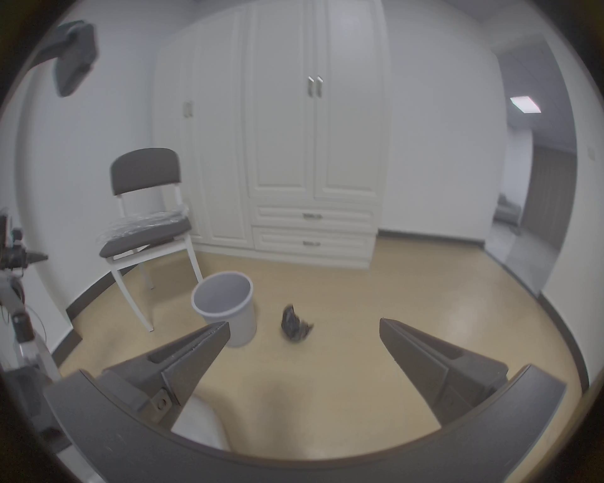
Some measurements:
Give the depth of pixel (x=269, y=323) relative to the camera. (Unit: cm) 67.9 cm
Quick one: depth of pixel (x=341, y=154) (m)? 0.775 m
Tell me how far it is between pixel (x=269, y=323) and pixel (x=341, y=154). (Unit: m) 0.896 m
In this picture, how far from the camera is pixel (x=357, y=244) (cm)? 98.3 cm
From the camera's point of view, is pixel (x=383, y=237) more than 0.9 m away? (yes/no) yes
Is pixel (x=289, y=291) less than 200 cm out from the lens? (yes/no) yes
